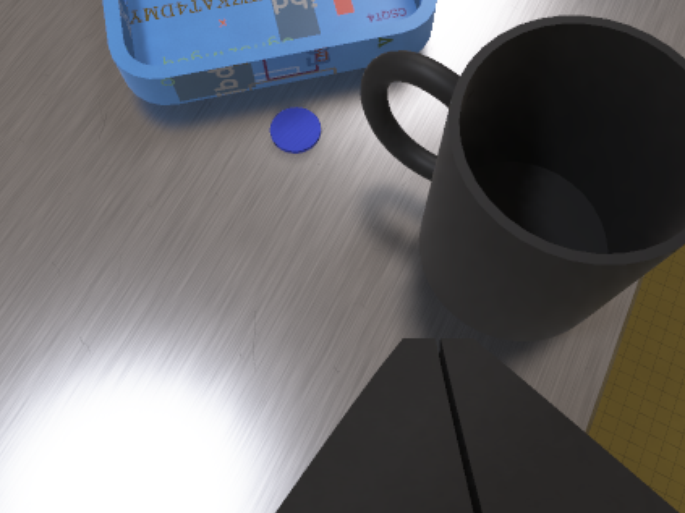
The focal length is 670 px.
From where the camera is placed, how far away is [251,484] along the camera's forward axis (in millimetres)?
243

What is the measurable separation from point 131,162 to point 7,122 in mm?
59

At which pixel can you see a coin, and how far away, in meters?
(295, 130), 0.287 meters

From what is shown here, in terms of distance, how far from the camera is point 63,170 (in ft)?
0.935

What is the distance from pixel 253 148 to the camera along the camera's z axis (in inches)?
11.30

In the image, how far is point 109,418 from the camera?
25.2 centimetres

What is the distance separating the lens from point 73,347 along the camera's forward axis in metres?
0.260

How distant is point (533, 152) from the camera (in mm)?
268

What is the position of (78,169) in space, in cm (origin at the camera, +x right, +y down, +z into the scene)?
(-11.1, -3.7, 28.5)

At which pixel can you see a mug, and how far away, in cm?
(556, 165), 27.1 cm

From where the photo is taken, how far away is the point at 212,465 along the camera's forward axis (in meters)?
0.245

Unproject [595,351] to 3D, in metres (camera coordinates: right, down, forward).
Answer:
(0.097, 0.037, 0.255)

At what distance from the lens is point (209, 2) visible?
12.16 inches
